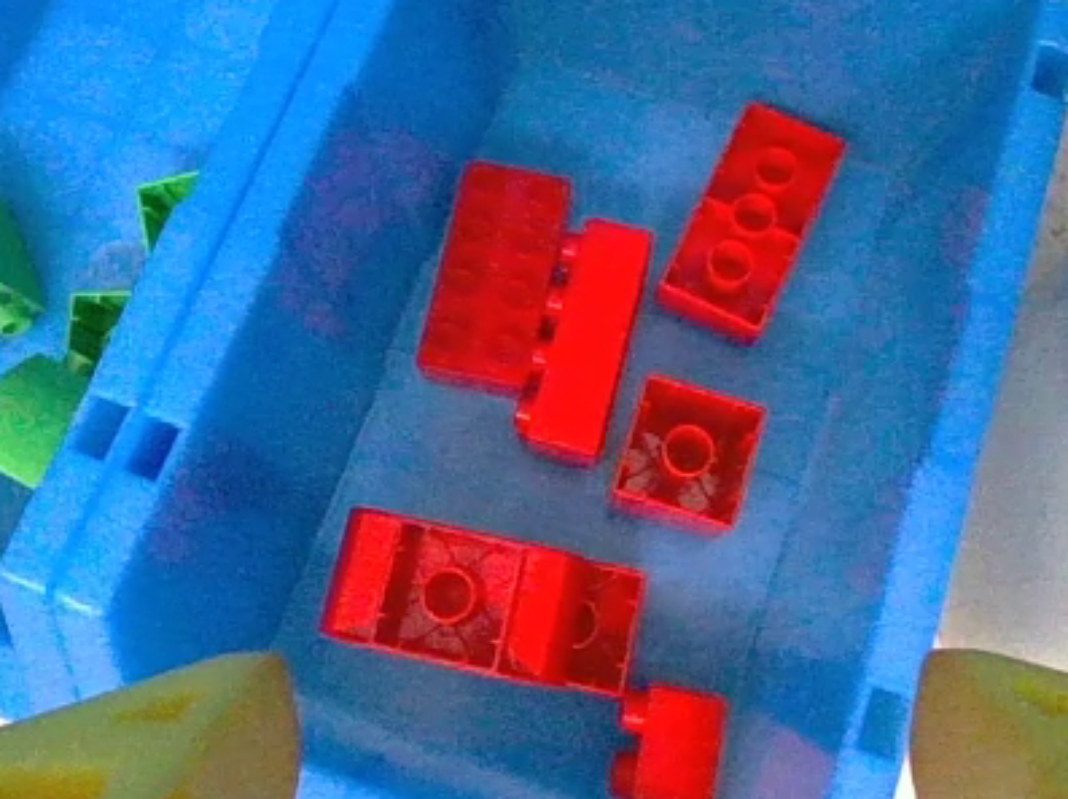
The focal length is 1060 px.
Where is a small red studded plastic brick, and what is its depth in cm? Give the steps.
Position in the image: (665, 776)
Opposite edges: (635, 750), (720, 765)
Apparent span = √((720 - 635)² + (765 - 750)²) = 86 px
Actual span ≈ 2.1 cm
Distance = focal length · actual span / apparent span = 1060 · 2.1 / 86 = 25.9 cm
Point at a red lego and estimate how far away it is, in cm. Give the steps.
Position in the image: (773, 176)
Opposite edges: (704, 323), (796, 120)
Apparent span = √((796 - 704)² + (323 - 120)²) = 223 px
Actual span ≈ 6.7 cm
Distance = focal length · actual span / apparent span = 1060 · 6.7 / 223 = 31.8 cm
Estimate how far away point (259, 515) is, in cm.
24.6
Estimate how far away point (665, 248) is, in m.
0.322
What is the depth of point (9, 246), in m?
0.308
